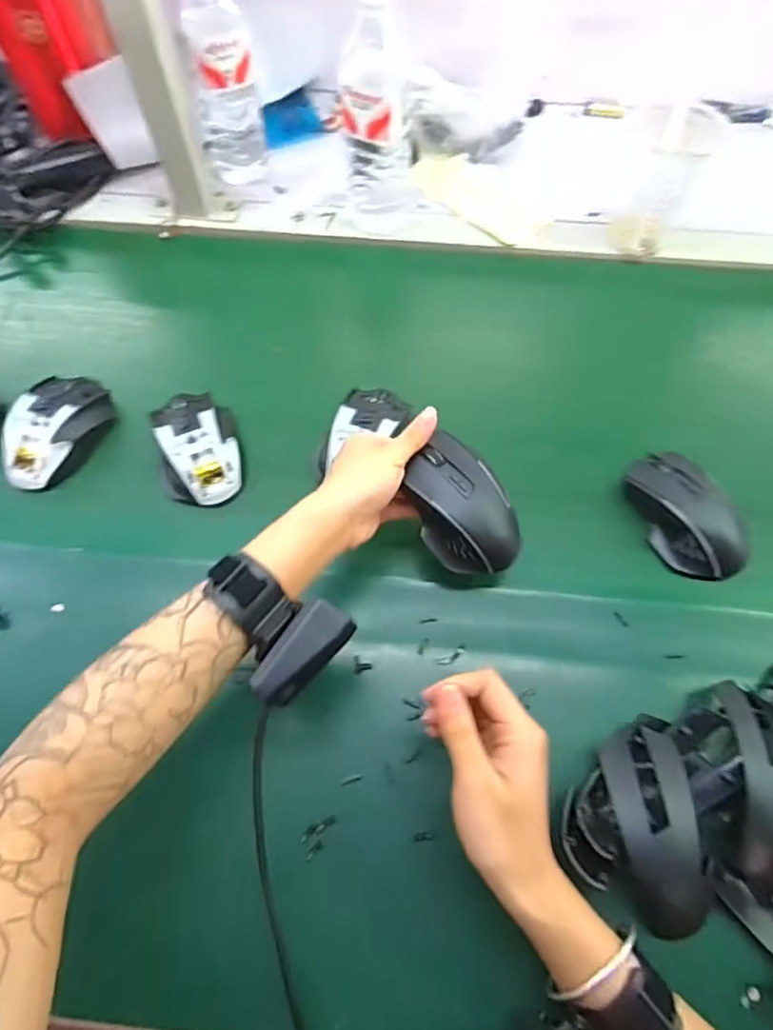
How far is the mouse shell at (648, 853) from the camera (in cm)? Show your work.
Endpoints: (633, 725), (683, 938)
Physical span ≈ 14.1 cm
Span in pixels = √((683 - 633)² + (938 - 725)²) = 219 px
Focal length ≈ 590 px
Depth = focal length · physical span / span in pixels = 590 · 14.1 / 219 = 38.0 cm
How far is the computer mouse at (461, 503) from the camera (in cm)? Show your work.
Endpoints: (435, 431), (505, 571)
Physical span ≈ 11.7 cm
Span in pixels = √((505 - 435)² + (571 - 431)²) = 157 px
Depth = focal length · physical span / span in pixels = 590 · 11.7 / 157 = 44.0 cm
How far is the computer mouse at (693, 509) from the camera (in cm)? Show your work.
Endpoints: (653, 453), (721, 581)
Physical span ≈ 12.0 cm
Span in pixels = √((721 - 653)² + (581 - 453)²) = 145 px
Depth = focal length · physical span / span in pixels = 590 · 12.0 / 145 = 48.8 cm
